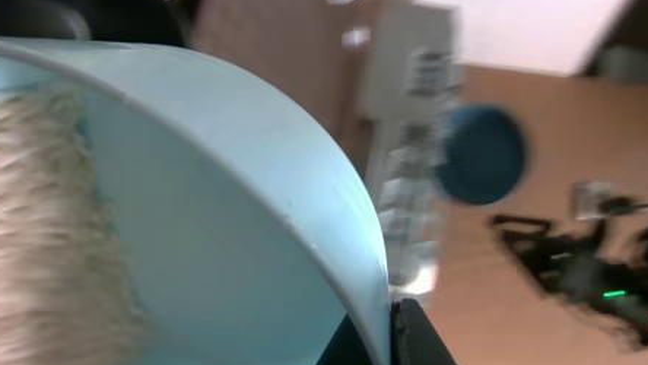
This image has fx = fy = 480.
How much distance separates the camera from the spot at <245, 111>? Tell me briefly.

Looking through the camera, the spot at <245, 111> is about 8.5 cm away.

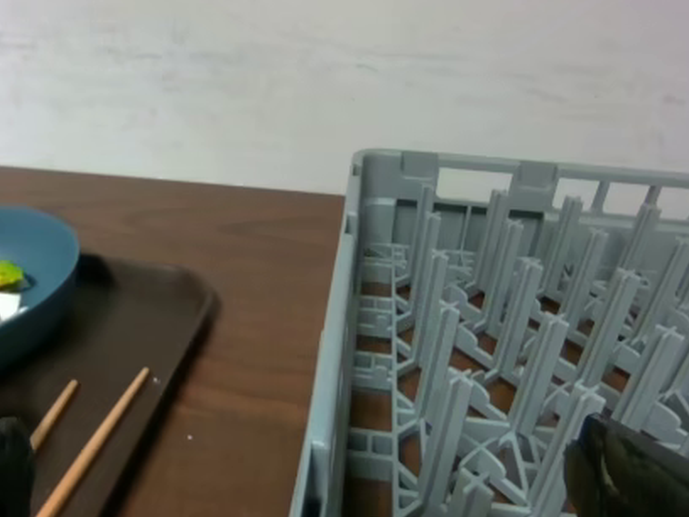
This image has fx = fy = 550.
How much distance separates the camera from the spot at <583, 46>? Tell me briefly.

Looking through the camera, the spot at <583, 46> is about 53.2 cm away.

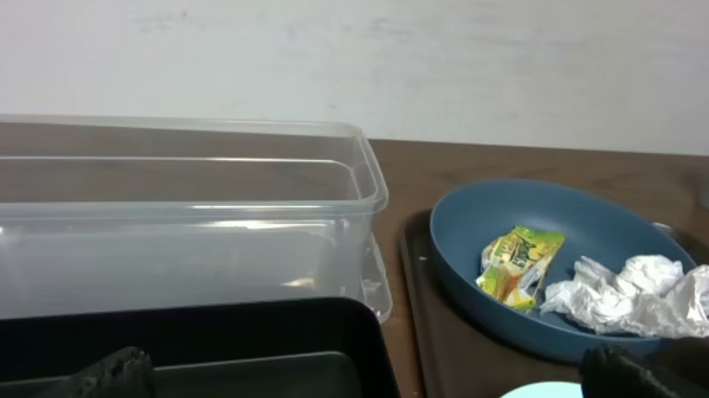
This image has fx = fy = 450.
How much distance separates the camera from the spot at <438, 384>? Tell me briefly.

Looking through the camera, the spot at <438, 384> is about 28.4 cm away.

